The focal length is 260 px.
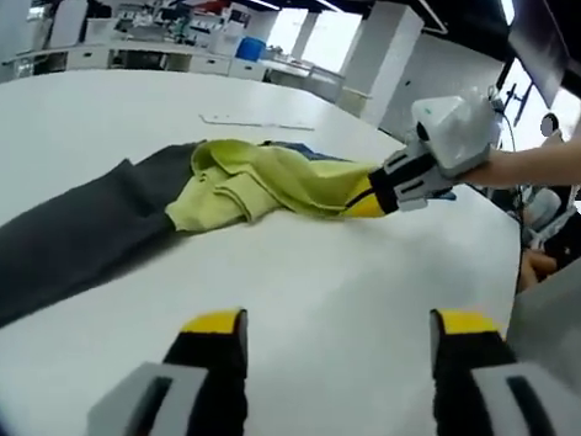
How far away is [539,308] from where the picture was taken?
8.64 inches

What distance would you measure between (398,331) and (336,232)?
133mm

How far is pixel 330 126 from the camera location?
73.3 cm

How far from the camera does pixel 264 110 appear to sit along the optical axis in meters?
0.659

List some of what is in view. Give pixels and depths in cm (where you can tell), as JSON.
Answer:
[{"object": "flat white sheet", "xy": [251, 120], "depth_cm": 55.6}, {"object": "long dark grey cloth", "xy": [54, 240]}, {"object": "white table", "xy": [302, 285], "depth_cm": 21.4}, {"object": "yellow garment", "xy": [257, 179], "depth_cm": 29.2}]

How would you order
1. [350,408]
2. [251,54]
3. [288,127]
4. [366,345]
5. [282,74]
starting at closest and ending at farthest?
[350,408] → [366,345] → [288,127] → [251,54] → [282,74]

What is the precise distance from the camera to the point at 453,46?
11.291ft

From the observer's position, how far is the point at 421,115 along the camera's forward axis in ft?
0.701

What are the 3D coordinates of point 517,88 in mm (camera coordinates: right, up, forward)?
(1650, 980, 1205)

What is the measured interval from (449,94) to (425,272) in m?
5.000

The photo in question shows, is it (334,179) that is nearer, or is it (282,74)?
(334,179)

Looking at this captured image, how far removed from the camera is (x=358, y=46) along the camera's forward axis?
381.8 centimetres

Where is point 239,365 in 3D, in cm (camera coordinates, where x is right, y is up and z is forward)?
(-2.0, -5.2, 8.1)

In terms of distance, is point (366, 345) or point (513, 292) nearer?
point (366, 345)

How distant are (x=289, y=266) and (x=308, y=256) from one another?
26 mm

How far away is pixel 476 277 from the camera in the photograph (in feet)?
0.960

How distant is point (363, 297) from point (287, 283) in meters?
0.070

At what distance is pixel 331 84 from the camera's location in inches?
102.31
